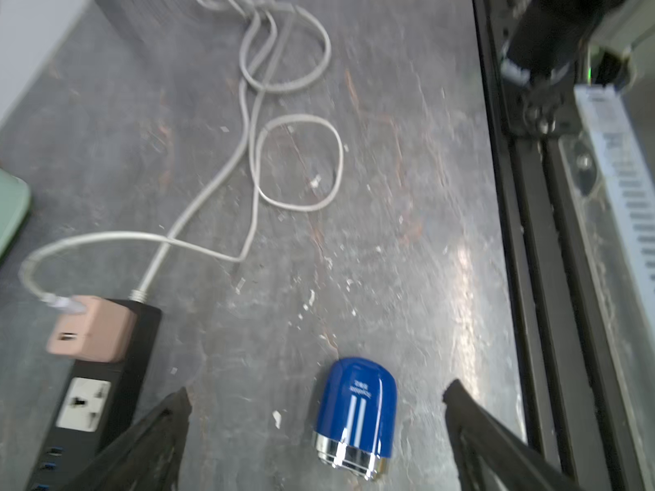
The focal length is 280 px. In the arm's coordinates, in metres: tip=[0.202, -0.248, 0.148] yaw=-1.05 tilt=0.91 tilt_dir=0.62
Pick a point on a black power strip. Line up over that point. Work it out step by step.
Black power strip: pixel (70, 447)
Where the gripper would land: (335, 392)
Gap right in the image ≈ -0.205 m
Gap up in the image ≈ -0.034 m
Image right, in the arm's axes = (cos(yaw), sin(yaw)) = (cos(-1.05), sin(-1.05)) = (0.498, -0.867)
Image up, in the arm's axes = (-sin(yaw), cos(yaw)) = (0.867, 0.498)
Move = gap right × image right + gap up × image up = -0.205 × (0.498, -0.867) + (-0.034) × (0.867, 0.498) = (-0.132, 0.161) m
Goal = tip + move = (0.202, -0.248) + (-0.132, 0.161) = (0.070, -0.087) m
Distance to move = √((-0.132)² + 0.161²) = 0.208 m
Lined up before moving (within 0.02 m)? 0.208 ≥ 0.02, so no
